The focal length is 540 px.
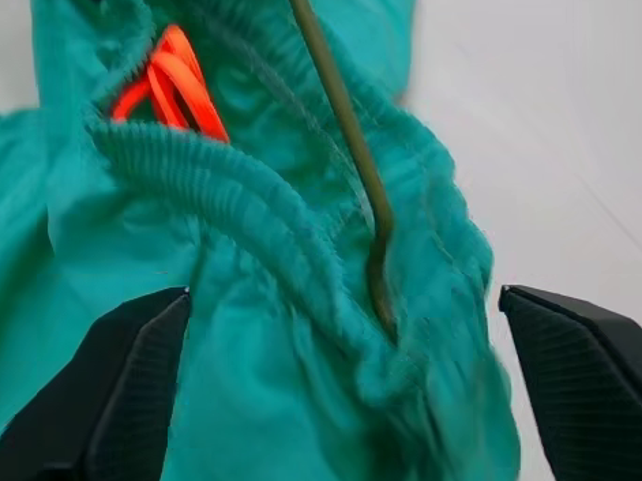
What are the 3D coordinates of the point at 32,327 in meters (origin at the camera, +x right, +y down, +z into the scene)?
(-0.103, 0.031, 0.185)

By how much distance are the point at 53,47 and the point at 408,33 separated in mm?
238

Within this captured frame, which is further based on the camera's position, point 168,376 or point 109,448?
point 168,376

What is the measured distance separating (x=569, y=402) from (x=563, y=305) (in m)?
0.015

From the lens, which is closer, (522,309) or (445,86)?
(522,309)

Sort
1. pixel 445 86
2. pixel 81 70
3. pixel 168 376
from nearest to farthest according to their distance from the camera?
pixel 168 376 < pixel 81 70 < pixel 445 86

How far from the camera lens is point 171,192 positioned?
0.148m

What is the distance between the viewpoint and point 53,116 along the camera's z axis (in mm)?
191

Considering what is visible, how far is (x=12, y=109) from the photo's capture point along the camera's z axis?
0.801 feet

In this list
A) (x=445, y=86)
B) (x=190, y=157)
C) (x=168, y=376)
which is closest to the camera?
(x=168, y=376)

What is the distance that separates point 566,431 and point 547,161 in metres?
0.297

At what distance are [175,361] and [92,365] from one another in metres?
0.022

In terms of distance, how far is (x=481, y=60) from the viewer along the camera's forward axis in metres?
0.386

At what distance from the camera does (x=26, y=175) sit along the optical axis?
216 mm

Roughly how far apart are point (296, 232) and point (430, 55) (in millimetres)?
282

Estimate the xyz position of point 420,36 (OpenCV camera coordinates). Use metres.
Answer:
(0.069, -0.143, 0.382)

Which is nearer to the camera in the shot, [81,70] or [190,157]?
[190,157]

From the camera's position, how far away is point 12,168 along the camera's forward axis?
0.222 metres

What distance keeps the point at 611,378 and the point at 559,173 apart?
0.988 ft

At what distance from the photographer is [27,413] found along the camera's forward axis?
0.061 metres

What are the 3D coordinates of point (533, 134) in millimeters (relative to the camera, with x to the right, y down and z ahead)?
(138, -69, 359)

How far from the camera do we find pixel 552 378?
0.288 ft

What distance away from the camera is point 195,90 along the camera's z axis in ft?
0.541
